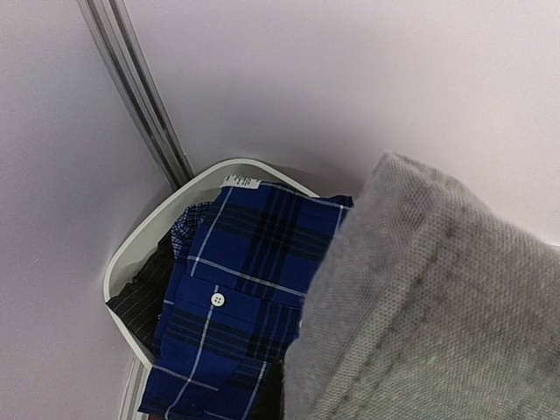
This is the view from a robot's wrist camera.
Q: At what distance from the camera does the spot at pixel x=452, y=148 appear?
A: The camera is 30.2 centimeters from the spot at pixel x=452, y=148.
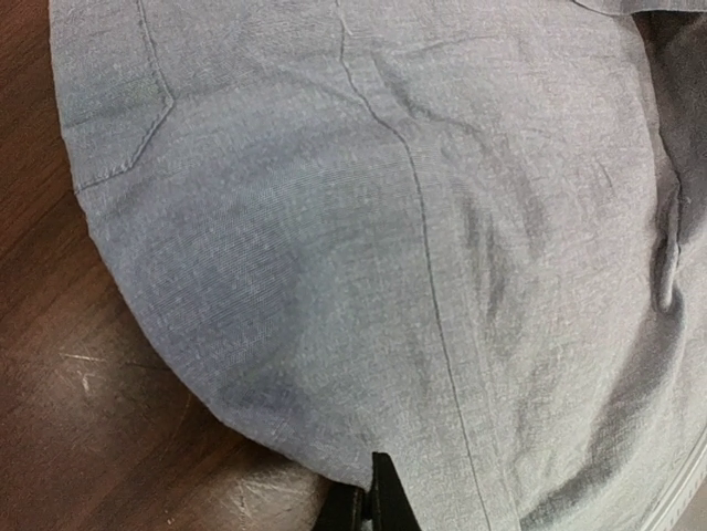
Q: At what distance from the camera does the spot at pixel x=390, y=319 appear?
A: The camera is 11.0 centimeters from the spot at pixel x=390, y=319.
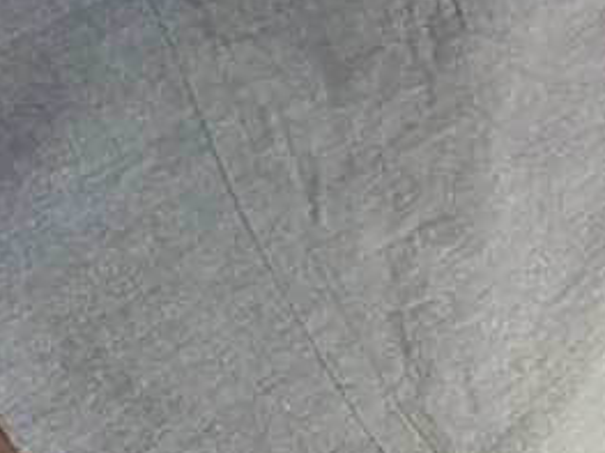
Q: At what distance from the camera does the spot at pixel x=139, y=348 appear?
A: The camera is 18.6 centimeters from the spot at pixel x=139, y=348.
